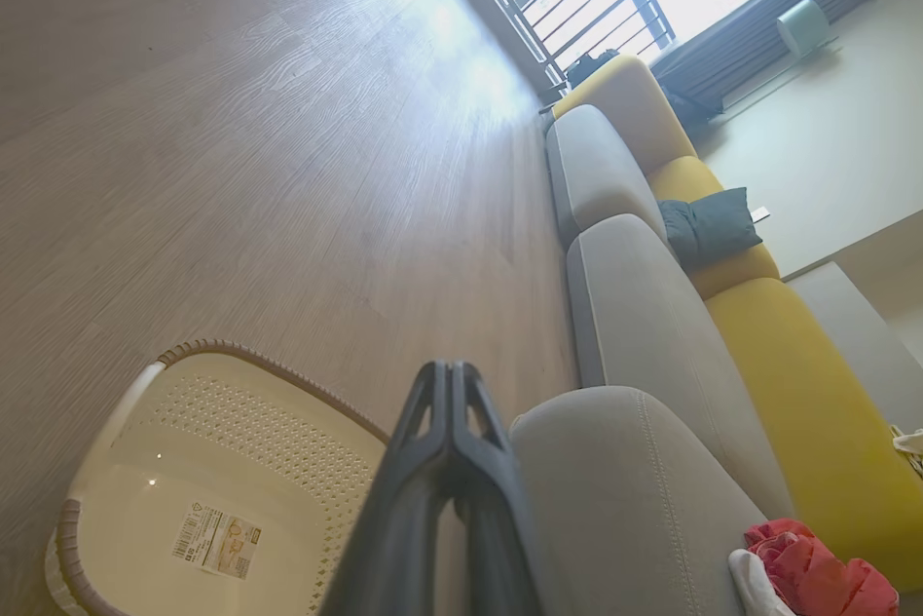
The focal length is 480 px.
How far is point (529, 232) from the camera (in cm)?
170.5
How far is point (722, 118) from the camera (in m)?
3.152
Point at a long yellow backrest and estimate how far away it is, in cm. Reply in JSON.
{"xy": [816, 411], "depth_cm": 138.9}
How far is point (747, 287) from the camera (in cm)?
183.6
